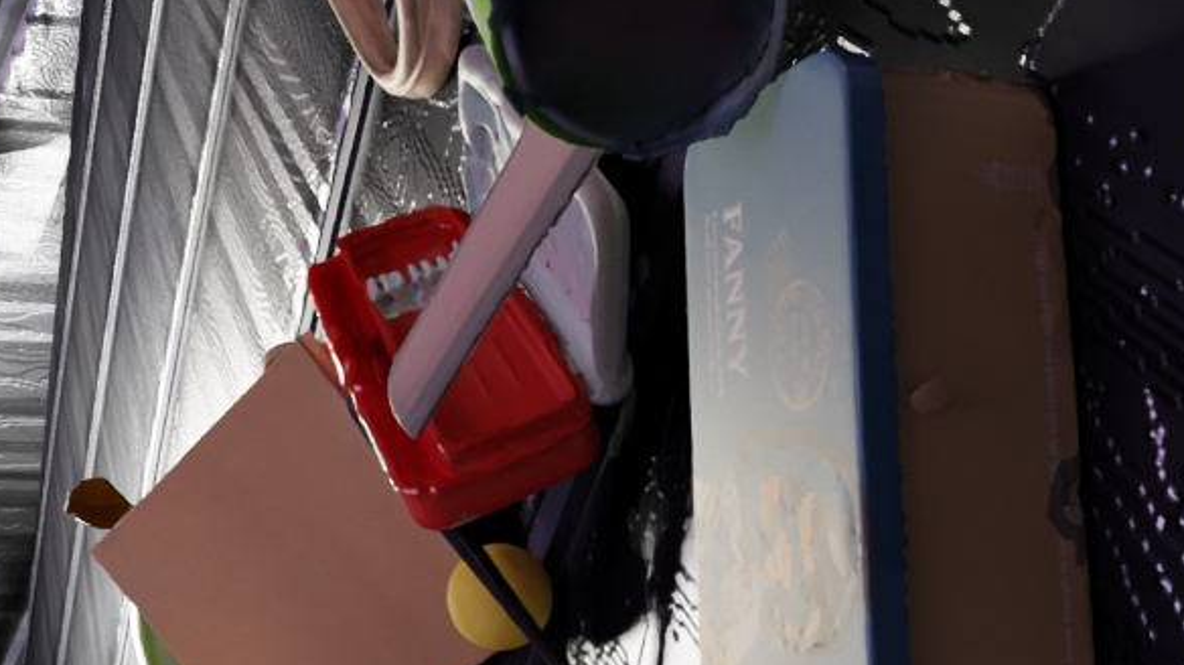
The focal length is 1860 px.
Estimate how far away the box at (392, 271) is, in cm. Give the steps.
Endpoints: (474, 45), (474, 522)
Real span ≈ 17.9 cm
Span in pixels = 522 − 45 = 477 px
Depth = focal length × real span ÷ span in pixels = 1860 × 17.9 ÷ 477 = 69.8 cm
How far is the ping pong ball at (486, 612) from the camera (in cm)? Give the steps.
Endpoints: (498, 543), (498, 652)
Real span ≈ 4.2 cm
Span in pixels = 652 − 543 = 109 px
Depth = focal length × real span ÷ span in pixels = 1860 × 4.2 ÷ 109 = 71.7 cm
